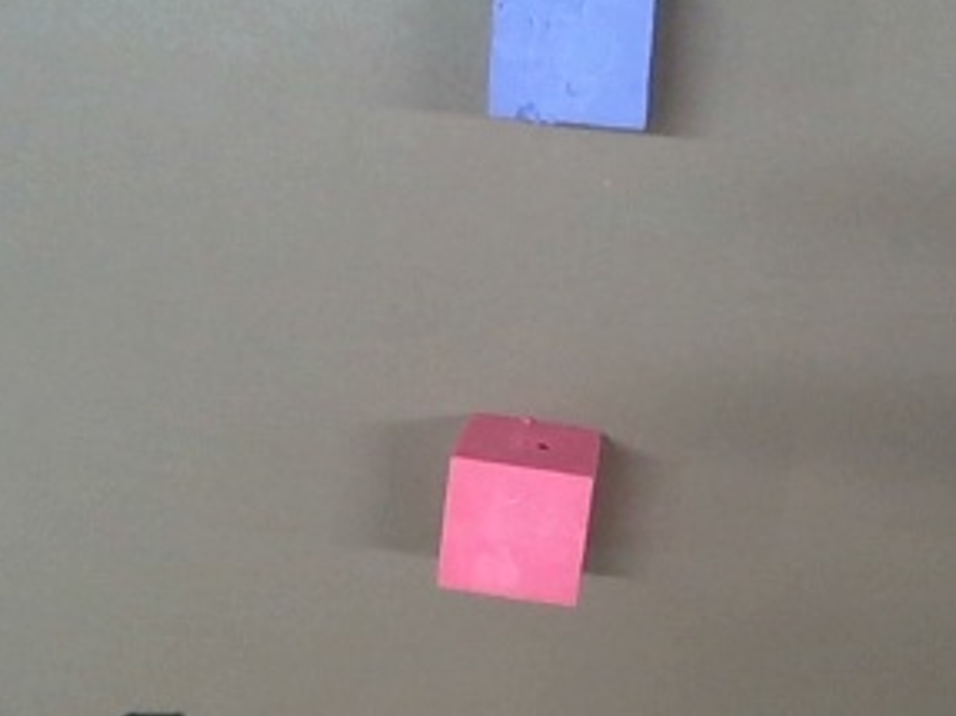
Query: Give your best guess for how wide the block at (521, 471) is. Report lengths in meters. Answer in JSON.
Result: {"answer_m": 0.058}
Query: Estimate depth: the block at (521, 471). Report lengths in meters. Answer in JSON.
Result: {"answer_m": 0.537}
